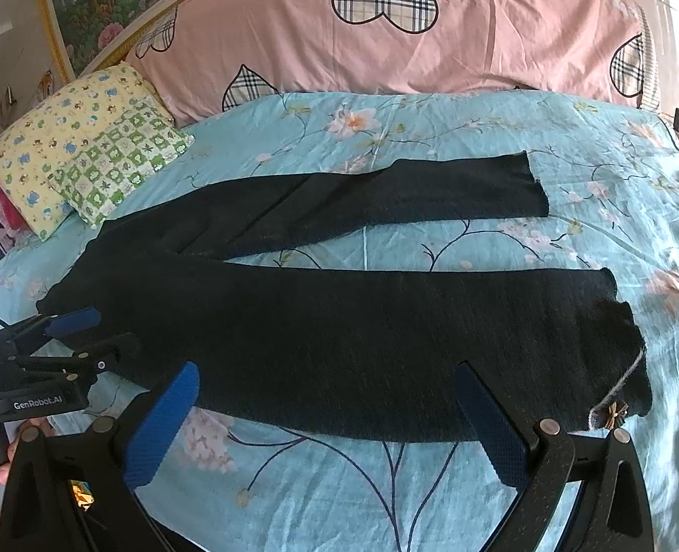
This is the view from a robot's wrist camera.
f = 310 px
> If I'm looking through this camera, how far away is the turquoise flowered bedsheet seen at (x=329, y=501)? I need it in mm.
Close to 117 millimetres.
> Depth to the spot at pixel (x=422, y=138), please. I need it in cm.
Depth: 38.3 centimetres.
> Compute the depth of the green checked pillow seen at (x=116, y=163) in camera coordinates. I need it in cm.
Maybe 53.2 centimetres.
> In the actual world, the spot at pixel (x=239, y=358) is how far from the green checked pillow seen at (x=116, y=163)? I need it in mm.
638 millimetres
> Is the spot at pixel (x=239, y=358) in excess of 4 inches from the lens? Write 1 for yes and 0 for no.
1
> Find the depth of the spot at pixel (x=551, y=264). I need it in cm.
I'd estimate 18.7 centimetres.
